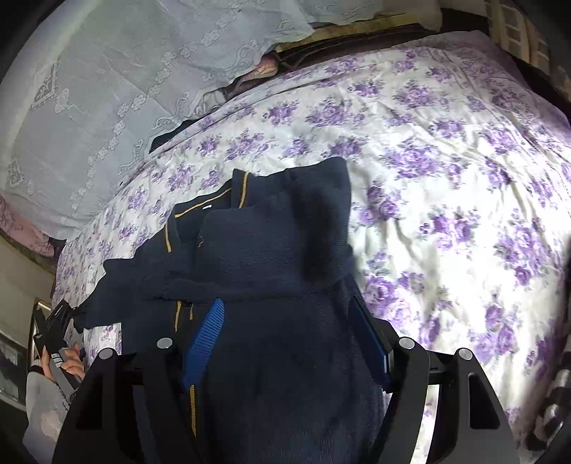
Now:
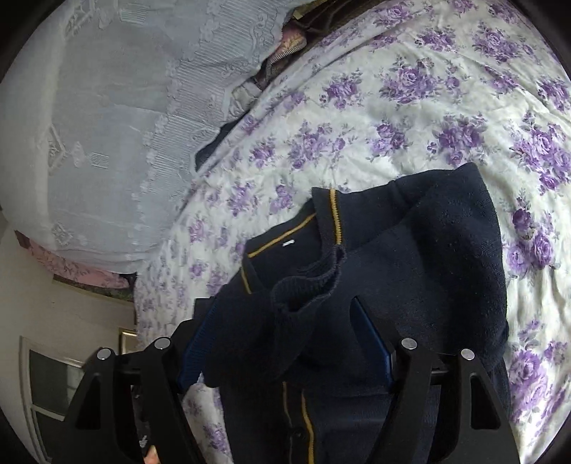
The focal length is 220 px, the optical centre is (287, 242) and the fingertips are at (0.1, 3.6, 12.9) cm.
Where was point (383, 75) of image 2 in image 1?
[312, 107]
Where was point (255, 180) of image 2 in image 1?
[196, 165]
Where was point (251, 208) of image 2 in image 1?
[186, 186]
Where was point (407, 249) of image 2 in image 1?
[284, 207]
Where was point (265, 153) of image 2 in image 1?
[210, 146]
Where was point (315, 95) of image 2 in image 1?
[261, 111]
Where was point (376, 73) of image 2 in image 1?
[308, 105]
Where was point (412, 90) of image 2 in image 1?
[328, 119]
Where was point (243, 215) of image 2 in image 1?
[179, 190]
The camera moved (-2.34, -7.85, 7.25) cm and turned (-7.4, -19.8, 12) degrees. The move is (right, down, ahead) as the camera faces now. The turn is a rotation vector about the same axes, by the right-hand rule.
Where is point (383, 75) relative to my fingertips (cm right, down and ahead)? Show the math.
In image 1: (312, 107)
Lens distortion: too large to triangulate
Depth by eye ~ 18.4 cm
Right of the camera ~ 11.2 cm
Down from the camera ~ -19.7 cm
From the fingertips = (right, down, depth) - fingertips = (11.2, -19.7, 18.4) - (0.1, 3.6, 12.9) = (11.1, -23.3, 5.5) cm
Would closing now pinch that exact spot? no
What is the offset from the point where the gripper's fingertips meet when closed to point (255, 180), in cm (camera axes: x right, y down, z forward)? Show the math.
In image 1: (196, 165)
Lens distortion: too large to triangulate
Depth by eye ~ 34.5 cm
Right of the camera ~ -5.2 cm
Down from the camera ~ -10.1 cm
From the fingertips = (right, down, depth) - fingertips = (-5.2, -10.1, 34.5) - (0.1, 3.6, 12.9) = (-5.3, -13.7, 21.6) cm
Would closing now pinch that exact spot? no
